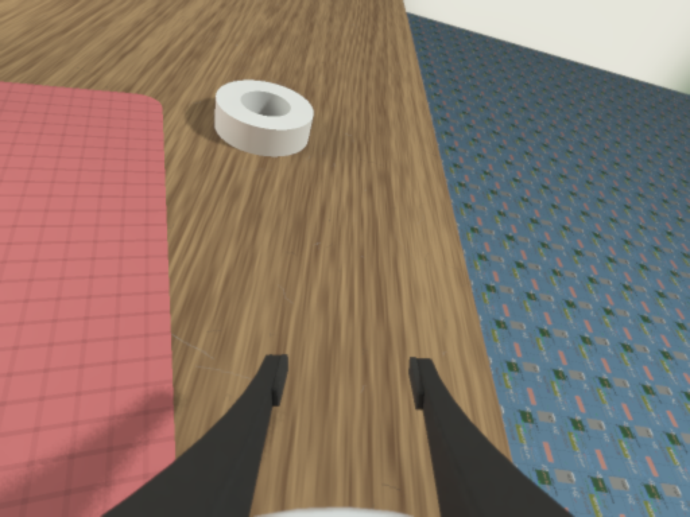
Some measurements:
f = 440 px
[request] Need to know if the surface at column 283, row 10 is further from the camera than the surface at column 651, row 292. (Y/N)
[reply] N
[request] What's the range from the camera to the surface at column 625, row 463?
[reply] 1.25 m
[request] Please compute the straight-line distance between the surface at column 283, row 10 and the surface at column 558, row 362.
[reply] 1.41 m
[request] Estimate how far the surface at column 642, row 311 lies from the surface at column 661, row 361 in the physical scene.
[reply] 0.25 m
